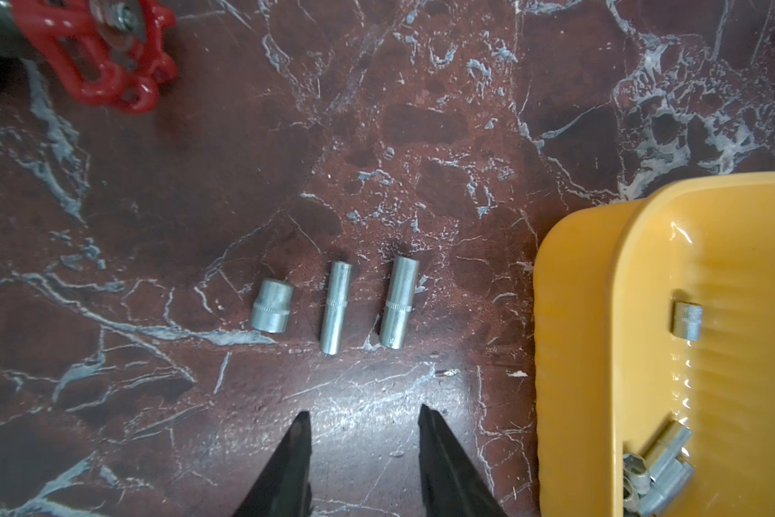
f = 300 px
[INFO] Euclidean distance to the storage box near (566, 334) from fingertips: 12.7 cm.
